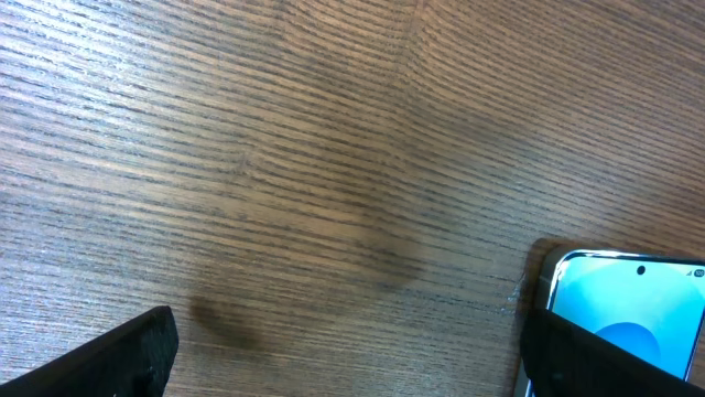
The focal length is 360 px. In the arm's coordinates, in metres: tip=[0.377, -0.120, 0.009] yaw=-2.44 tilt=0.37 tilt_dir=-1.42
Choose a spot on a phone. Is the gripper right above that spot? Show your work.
Phone: at (630, 296)
Spot straight below the gripper: (336, 294)
Gap right in the image ≈ 0.108 m
Gap up in the image ≈ -0.006 m
Image right, in the arm's axes = (cos(yaw), sin(yaw)) = (cos(-2.44), sin(-2.44)) = (-0.764, -0.645)
Image up, in the arm's axes = (-sin(yaw), cos(yaw)) = (0.645, -0.764)
Move = gap right · image right + gap up · image up = 0.108 · (-0.764, -0.645) + (-0.006) · (0.645, -0.764) = (-0.086, -0.065) m
Goal = tip + move = (0.377, -0.120) + (-0.086, -0.065) = (0.291, -0.185) m
Distance to move = √((-0.086)² + (-0.065)²) = 0.108 m
Lined up (within 0.02 m)? 0.108 ≥ 0.02, so no
